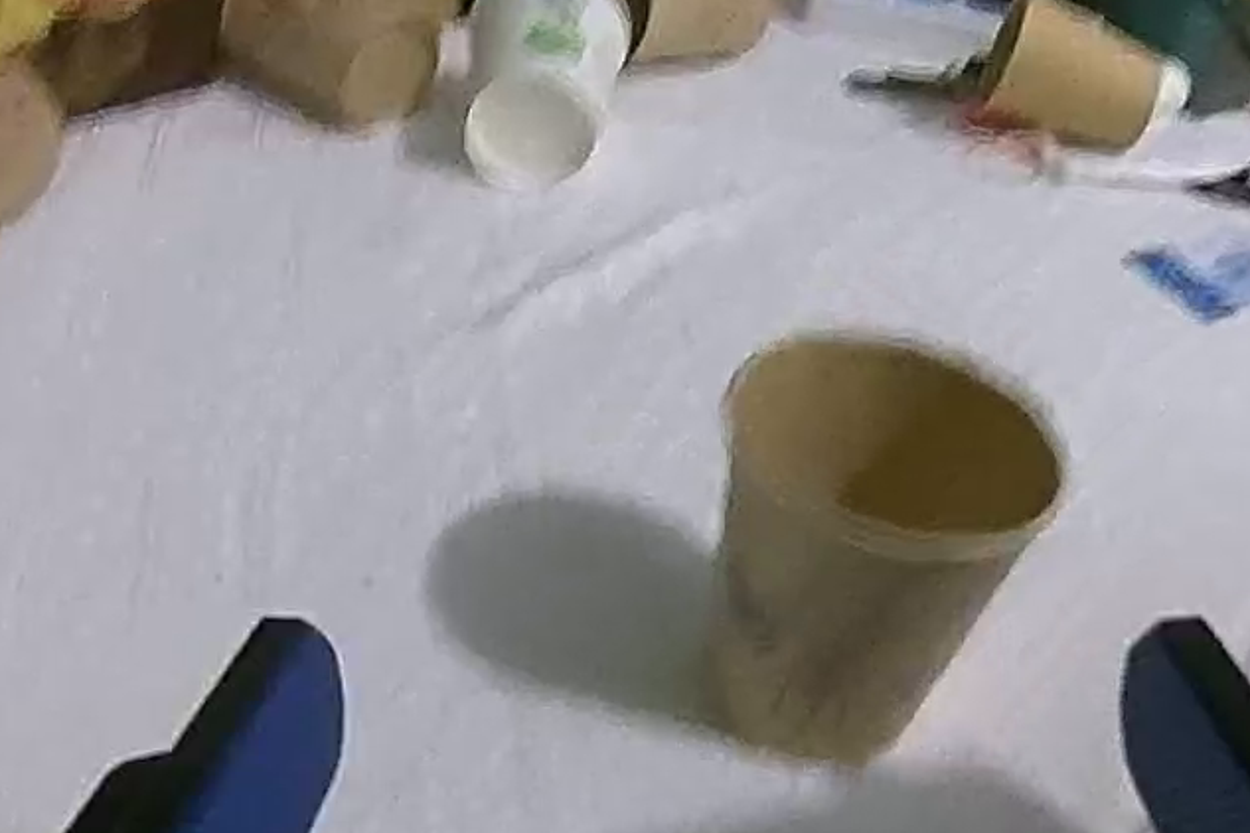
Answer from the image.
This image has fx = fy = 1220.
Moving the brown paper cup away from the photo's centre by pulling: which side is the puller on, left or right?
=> right
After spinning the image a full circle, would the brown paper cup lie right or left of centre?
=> right
